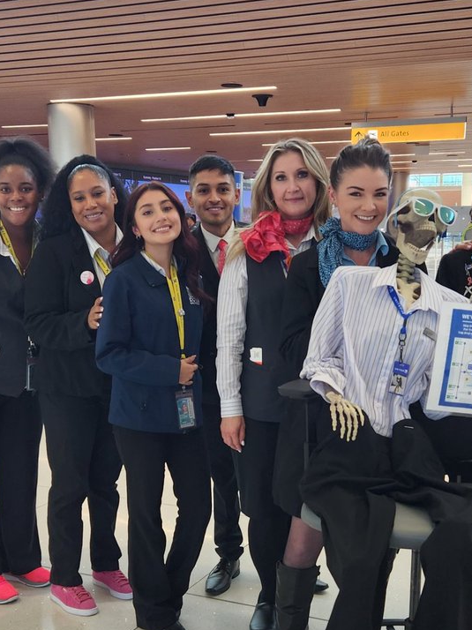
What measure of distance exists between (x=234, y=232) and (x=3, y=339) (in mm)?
941

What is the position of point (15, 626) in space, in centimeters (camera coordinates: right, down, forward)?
(-78, 110, 257)

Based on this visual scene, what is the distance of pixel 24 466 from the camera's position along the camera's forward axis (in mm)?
2892

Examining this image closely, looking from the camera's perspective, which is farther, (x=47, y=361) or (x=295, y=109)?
(x=295, y=109)

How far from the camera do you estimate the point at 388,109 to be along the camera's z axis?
37.6 ft

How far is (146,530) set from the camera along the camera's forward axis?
2.41 meters

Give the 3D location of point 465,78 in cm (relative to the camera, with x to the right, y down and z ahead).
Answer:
(280, -285, 915)

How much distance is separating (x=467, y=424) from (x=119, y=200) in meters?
1.54

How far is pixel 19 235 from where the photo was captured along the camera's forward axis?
2806mm

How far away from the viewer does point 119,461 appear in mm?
2863

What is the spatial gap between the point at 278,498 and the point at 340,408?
370 millimetres

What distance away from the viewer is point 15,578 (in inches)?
117

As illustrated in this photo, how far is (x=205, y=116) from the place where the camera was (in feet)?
39.9

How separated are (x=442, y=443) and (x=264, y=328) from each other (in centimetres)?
67

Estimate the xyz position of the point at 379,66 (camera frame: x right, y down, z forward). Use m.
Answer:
(1.63, -2.78, 8.56)

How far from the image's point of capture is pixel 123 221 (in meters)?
2.48

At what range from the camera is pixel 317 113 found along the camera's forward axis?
39.2 ft

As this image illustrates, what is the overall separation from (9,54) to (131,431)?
7859 mm

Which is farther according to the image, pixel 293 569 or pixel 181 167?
pixel 181 167

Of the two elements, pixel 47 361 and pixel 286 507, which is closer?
pixel 286 507

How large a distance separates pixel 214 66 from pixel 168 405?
7.25 m

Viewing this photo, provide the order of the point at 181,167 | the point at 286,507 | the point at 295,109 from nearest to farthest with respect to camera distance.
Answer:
the point at 286,507 < the point at 295,109 < the point at 181,167

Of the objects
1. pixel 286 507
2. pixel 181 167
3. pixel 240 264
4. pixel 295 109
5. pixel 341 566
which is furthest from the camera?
pixel 181 167
